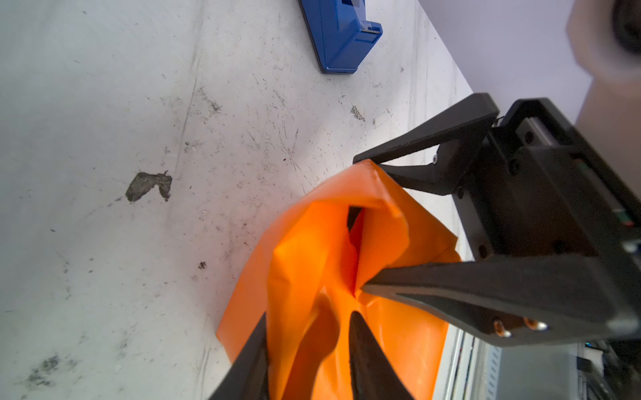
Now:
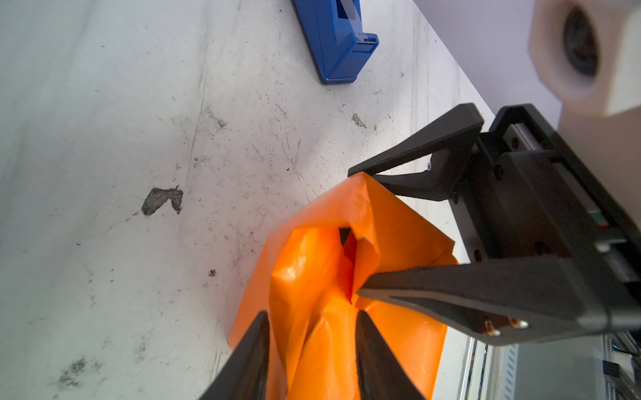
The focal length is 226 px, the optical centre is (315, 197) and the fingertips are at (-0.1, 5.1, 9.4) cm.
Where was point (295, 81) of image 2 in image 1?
[294, 68]
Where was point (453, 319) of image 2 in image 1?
[460, 318]
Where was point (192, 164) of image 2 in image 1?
[182, 149]
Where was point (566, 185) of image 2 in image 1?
[589, 182]
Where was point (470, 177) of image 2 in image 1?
[477, 172]
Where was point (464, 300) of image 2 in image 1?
[480, 299]
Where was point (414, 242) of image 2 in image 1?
[419, 236]
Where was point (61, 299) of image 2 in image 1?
[31, 290]
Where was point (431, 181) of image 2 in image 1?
[437, 174]
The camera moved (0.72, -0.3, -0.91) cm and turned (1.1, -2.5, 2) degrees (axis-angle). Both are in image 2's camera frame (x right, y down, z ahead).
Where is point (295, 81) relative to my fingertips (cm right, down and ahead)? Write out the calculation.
Match in image 1: (294, 68)
Lens distortion: small
Without the rotation = (294, 68) rotated by (-1.1, 2.5, -2) degrees = (300, 75)
Shift in y = 75 - 81 = -6 px, too small to triangulate
Estimated depth ~ 28.5 cm
Right of the camera ~ -2.4 cm
Down from the camera ~ -13.7 cm
Offset = (right, down, depth) - fingertips = (-2.4, -13.7, 28.5) - (-0.1, 5.1, 9.4) = (-2.3, -18.8, 19.1) cm
Is that point where the fingertips would close? no
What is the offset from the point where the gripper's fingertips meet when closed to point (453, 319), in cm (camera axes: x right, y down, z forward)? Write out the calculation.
Match in image 1: (460, 318)
Lens distortion: small
Without the rotation = (460, 318) rotated by (-1.1, 2.5, -2) degrees = (480, 322)
Shift in x = 480 - 453 = 27 px
Pixels from centre = 480 - 315 = 165 px
Depth = (focal length * move right - pixels from centre * move ahead) / shift = (226 * 0.72 - 165 * (-0.91)) / 27 = (162.72 - (-150.15)) / 27 = 312.87 / 27 = 11.6 cm
Right of the camera ~ 7.1 cm
Down from the camera ~ 5.9 cm
Offset = (right, down, depth) - fingertips = (7.1, 5.9, 11.6) - (-0.1, 5.1, 9.4) = (7.2, 0.8, 2.2) cm
Is that point where the fingertips would close? no
